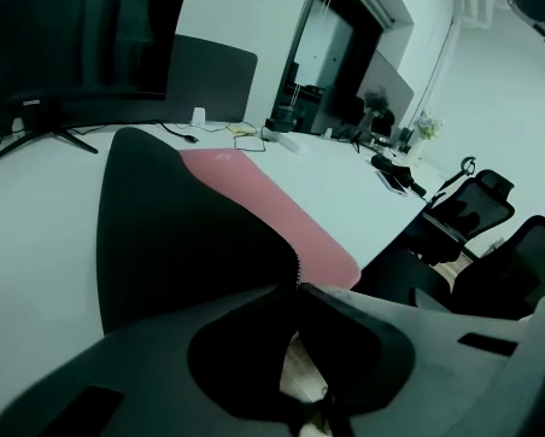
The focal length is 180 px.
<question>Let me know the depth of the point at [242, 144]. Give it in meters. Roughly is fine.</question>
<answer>Depth: 0.50 m.</answer>
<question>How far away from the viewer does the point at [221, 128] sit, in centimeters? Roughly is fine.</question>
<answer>About 56 cm from the camera.</answer>
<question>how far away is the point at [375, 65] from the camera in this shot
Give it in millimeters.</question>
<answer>Approximately 560 mm.</answer>
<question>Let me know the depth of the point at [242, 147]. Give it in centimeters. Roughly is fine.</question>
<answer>About 48 cm.</answer>
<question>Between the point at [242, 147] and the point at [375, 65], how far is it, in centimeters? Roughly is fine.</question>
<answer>I get 72 cm.</answer>
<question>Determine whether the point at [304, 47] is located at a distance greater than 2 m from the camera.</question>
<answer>no</answer>
